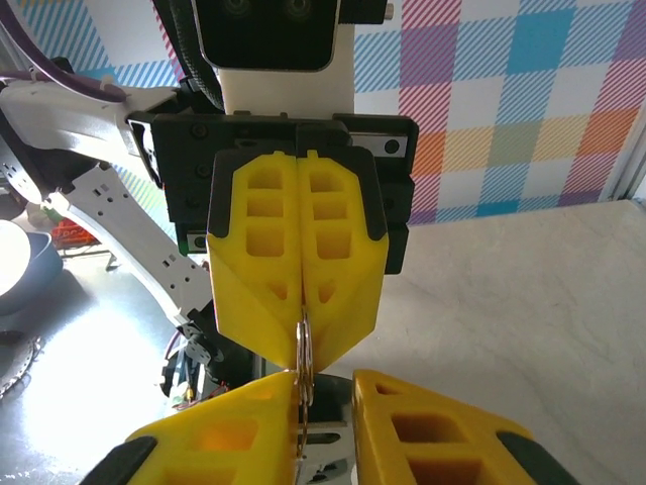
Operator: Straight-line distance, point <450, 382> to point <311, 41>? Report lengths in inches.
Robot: 19.9 in
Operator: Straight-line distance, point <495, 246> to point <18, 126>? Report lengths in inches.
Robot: 27.2 in
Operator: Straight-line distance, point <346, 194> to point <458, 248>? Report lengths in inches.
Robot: 25.1 in
